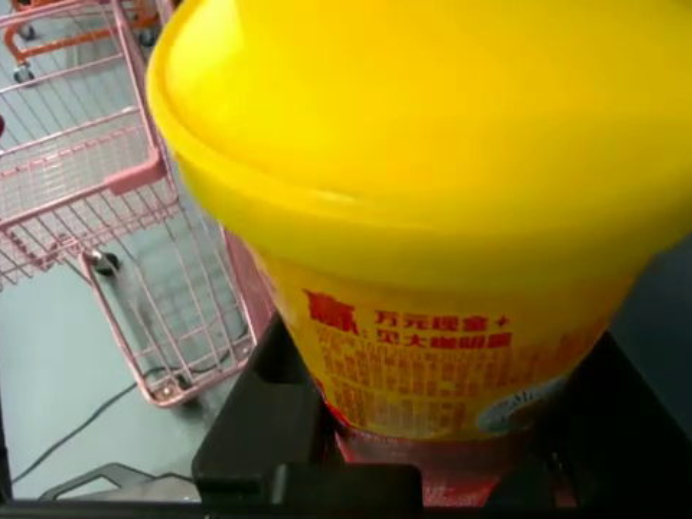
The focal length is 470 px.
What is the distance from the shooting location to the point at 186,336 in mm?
1293

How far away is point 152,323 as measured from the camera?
52.88 inches

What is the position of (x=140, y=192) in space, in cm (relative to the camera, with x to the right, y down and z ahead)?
(-30.4, -10.0, 73.7)

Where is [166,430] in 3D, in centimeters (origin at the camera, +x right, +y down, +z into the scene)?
(-41.6, 40.1, 114.8)

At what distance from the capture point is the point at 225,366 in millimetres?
1248

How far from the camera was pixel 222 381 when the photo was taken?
1.210 m

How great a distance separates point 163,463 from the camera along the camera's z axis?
1098 millimetres

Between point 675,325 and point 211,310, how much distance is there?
124.6 centimetres

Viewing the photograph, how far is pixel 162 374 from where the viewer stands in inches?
49.11

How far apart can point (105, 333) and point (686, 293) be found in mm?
1355

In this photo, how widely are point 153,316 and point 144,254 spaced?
24.5 centimetres

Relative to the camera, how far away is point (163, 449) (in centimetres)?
112.2

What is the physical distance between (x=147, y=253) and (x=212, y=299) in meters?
0.298

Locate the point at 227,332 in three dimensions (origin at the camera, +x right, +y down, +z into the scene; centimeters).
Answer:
(-31.1, 19.5, 129.1)

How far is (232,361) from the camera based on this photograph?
49.18 inches

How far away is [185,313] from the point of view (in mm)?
1365
